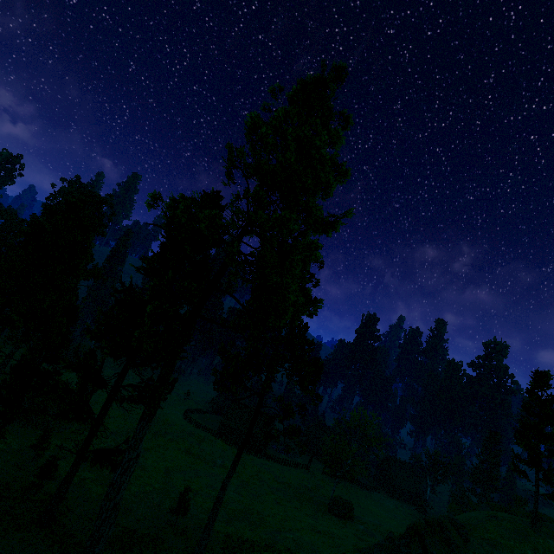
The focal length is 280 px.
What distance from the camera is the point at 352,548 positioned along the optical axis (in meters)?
30.6

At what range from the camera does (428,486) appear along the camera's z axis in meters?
69.9

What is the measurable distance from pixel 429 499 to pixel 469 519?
62531mm

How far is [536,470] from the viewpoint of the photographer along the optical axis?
3120 cm

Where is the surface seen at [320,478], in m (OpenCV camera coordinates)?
(9.30, 42.82, 58.94)

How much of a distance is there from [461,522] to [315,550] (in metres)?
16.2

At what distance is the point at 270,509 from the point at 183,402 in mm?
45518

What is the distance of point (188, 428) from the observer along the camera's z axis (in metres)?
55.0

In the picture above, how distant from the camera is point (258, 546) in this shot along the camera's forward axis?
27797 millimetres

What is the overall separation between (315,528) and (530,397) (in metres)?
30.7

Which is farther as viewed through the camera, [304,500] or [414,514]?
[414,514]

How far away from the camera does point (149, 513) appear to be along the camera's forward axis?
28.8 m

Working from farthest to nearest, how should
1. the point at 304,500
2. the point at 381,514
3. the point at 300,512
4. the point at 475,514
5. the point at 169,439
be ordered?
the point at 381,514 → the point at 169,439 → the point at 304,500 → the point at 300,512 → the point at 475,514

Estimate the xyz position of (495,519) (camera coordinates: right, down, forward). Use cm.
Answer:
(2340, 2600, 2966)

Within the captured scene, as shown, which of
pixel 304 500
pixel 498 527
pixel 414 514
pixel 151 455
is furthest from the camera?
pixel 414 514

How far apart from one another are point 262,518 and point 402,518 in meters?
39.7

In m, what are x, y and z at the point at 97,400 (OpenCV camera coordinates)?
(-35.48, 24.37, 54.72)

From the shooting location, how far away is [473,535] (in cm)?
2758

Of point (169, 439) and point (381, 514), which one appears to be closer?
point (169, 439)

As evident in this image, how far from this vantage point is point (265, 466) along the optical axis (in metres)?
54.5

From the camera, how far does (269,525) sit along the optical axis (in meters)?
33.7

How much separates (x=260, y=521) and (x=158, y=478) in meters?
14.4

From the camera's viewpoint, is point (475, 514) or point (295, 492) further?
point (295, 492)
